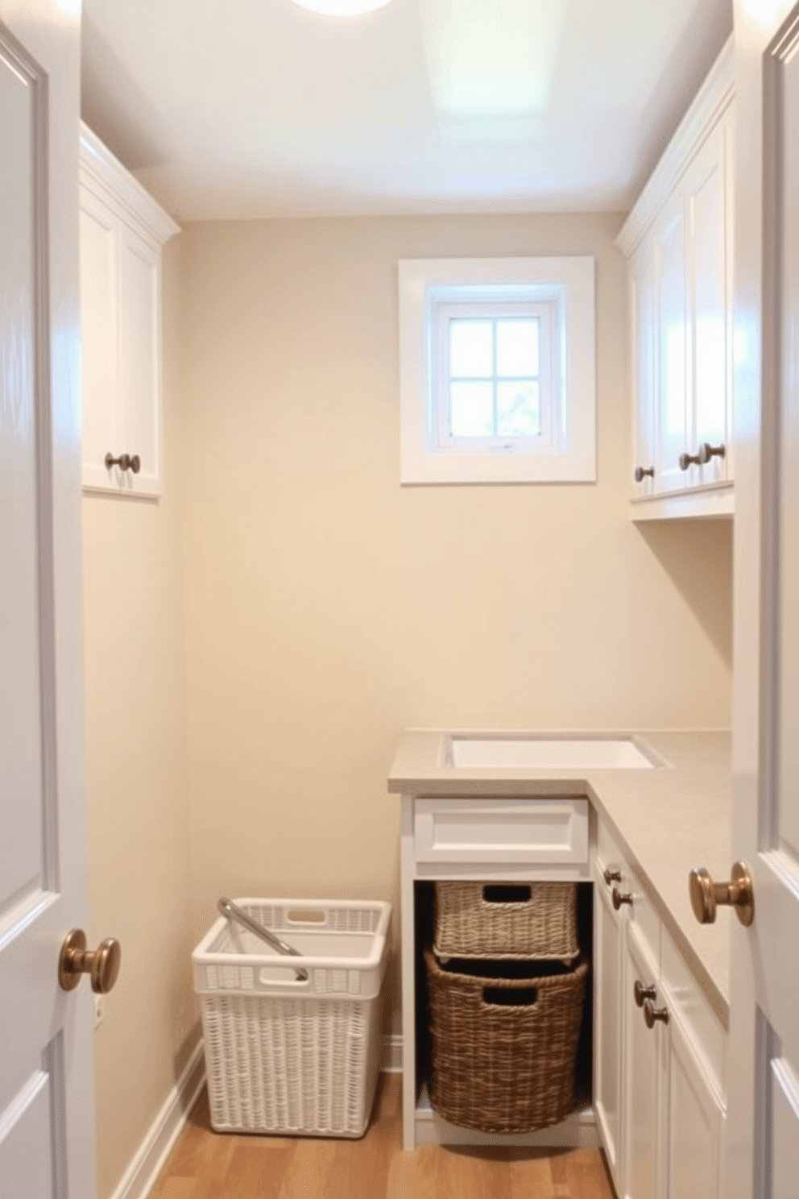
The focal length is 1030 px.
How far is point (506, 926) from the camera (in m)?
2.418
